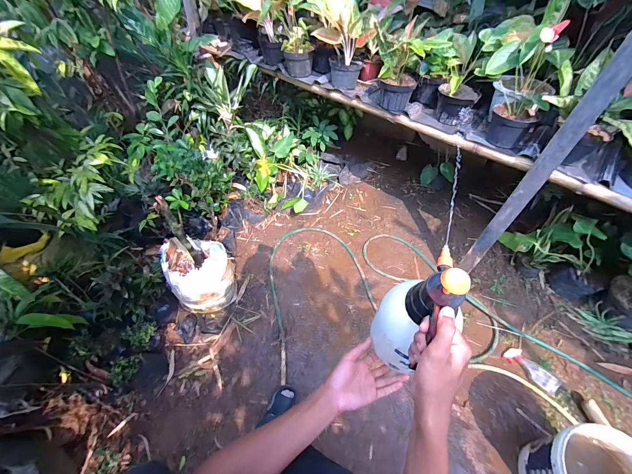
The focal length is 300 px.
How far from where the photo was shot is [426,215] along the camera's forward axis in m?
2.179

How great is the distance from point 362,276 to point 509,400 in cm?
95.1

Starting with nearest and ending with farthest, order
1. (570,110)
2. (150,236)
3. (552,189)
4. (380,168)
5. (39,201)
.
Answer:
(570,110) < (39,201) < (150,236) < (552,189) < (380,168)

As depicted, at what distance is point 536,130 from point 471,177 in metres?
1.102

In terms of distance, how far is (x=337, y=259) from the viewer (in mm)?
1974

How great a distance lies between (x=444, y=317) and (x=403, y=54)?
59.20 inches

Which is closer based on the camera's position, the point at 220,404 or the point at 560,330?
the point at 220,404

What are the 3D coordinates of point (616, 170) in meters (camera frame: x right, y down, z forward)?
(1.147, -0.252, 1.137)

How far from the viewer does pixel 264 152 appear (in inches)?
81.69

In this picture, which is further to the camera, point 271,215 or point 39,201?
point 271,215

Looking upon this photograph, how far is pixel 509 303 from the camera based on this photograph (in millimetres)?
1758

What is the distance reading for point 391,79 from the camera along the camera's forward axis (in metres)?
1.406

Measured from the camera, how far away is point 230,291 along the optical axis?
1747 millimetres

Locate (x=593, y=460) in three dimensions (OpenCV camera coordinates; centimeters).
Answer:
(106.3, 85.7, 114.3)

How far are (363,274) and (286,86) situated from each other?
1567 mm

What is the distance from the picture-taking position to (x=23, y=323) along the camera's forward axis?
93.0 centimetres

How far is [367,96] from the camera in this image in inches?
61.99

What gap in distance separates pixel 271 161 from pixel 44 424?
5.697ft

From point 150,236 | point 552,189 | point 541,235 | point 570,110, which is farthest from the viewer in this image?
point 552,189

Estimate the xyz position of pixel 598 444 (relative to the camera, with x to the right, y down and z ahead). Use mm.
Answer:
(1081, 794, 1141)

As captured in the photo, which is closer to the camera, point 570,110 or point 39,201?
point 570,110

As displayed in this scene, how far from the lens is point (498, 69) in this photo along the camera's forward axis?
3.724ft

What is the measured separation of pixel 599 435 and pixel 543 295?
833mm
